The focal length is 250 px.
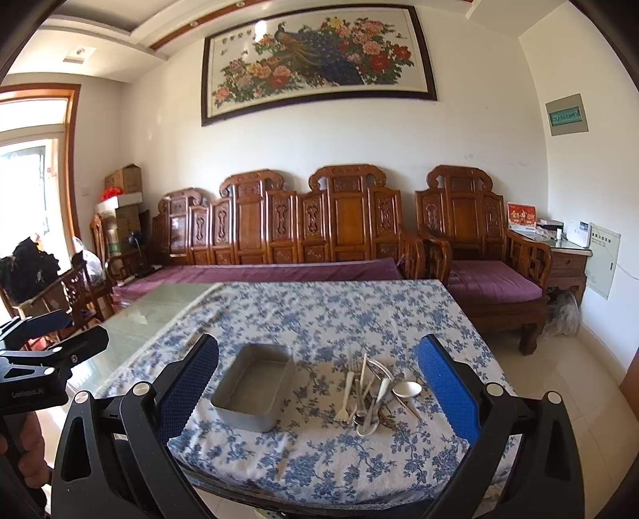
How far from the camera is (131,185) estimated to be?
5.665 feet

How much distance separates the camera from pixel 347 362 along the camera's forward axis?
54.5 centimetres

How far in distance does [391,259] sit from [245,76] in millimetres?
1777

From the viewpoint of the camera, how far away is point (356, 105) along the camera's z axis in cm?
142.0

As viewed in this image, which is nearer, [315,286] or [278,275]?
[315,286]

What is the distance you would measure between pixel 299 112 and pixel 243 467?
188.0 centimetres

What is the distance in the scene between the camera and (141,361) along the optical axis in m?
0.535

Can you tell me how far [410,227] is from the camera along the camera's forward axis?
1.610 metres

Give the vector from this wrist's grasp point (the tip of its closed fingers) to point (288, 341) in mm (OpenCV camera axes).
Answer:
(-81, 159, 511)

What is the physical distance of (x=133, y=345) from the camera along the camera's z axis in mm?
601

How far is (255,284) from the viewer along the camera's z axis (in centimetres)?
103.9

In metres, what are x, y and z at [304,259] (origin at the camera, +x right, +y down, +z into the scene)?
(-0.093, -0.069, 1.675)

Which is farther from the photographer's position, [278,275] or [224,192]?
[224,192]

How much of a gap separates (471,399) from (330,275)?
4.365ft

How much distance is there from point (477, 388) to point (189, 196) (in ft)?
7.061

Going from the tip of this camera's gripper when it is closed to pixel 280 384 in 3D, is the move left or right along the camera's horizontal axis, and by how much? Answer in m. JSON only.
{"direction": "left", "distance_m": 0.073}

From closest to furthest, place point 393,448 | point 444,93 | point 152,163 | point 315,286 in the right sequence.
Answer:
point 393,448 < point 315,286 < point 444,93 < point 152,163

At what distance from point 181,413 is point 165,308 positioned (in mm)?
976

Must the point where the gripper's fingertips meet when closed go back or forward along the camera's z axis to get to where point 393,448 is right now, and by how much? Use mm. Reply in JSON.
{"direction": "forward", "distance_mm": 184}

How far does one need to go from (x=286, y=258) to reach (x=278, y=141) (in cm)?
85.5

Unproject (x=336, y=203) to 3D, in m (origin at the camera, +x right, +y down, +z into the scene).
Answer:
(0.124, -0.442, 1.595)

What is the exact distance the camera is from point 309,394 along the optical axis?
1.500 feet

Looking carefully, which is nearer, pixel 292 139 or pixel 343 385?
pixel 343 385

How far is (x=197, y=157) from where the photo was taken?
5.608ft

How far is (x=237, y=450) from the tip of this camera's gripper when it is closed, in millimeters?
361

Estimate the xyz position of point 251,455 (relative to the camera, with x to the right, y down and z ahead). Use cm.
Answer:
(-11.2, 31.1, 31.3)

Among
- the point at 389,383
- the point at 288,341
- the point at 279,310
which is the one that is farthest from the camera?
the point at 279,310
